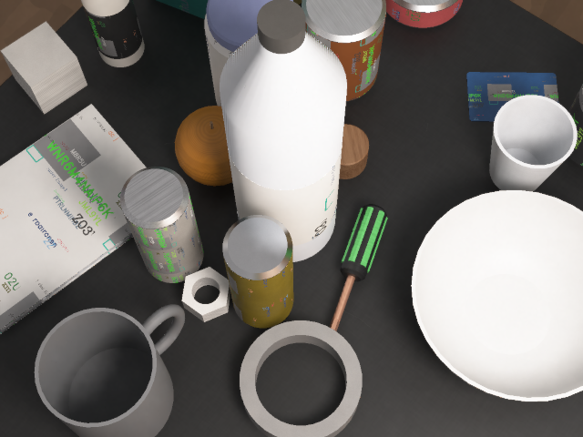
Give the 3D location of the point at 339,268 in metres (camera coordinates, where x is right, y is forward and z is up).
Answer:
(0.043, 0.861, -0.044)

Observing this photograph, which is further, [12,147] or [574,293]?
[12,147]

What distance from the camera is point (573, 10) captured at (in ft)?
5.792

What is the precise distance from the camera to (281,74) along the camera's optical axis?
0.616 meters

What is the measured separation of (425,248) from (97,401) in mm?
303

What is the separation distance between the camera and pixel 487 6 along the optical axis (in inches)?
38.12

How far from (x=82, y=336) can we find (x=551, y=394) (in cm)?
37.6

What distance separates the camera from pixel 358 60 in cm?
85.9

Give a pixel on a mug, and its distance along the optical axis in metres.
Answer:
[108, 372], 0.821 metres

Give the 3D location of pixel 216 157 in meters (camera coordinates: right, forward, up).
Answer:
(-0.065, 0.839, 0.053)

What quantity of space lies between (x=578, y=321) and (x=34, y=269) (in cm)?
47.5

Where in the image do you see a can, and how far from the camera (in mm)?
(260, 269), 718 mm

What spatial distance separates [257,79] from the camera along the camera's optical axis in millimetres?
625

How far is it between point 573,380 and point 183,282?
340 millimetres

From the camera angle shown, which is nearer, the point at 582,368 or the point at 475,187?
the point at 582,368

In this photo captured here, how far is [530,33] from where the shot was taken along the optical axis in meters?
0.956

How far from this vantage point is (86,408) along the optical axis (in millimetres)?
810

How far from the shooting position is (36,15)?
1.770 meters
